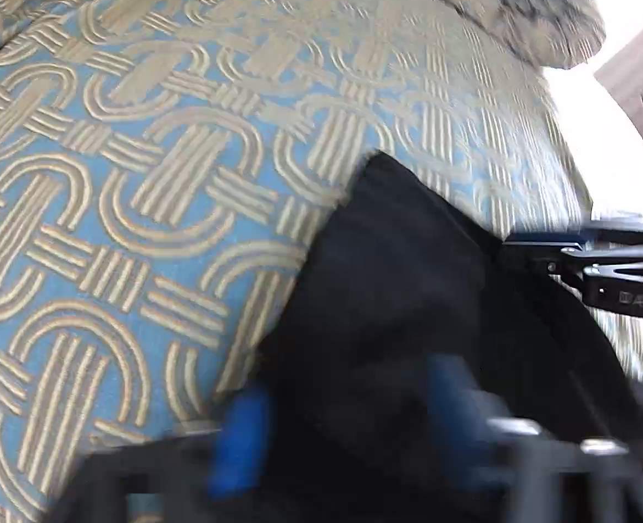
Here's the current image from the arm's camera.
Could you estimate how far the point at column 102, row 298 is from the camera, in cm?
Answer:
11.1cm
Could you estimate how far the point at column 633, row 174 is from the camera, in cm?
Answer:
57.1cm
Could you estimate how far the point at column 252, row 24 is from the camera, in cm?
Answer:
21.4cm
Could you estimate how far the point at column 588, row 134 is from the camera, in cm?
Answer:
46.9cm
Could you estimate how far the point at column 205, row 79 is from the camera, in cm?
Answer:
17.4cm
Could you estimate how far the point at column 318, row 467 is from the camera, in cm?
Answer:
10.8cm
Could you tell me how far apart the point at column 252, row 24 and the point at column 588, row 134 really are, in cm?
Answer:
62.3cm
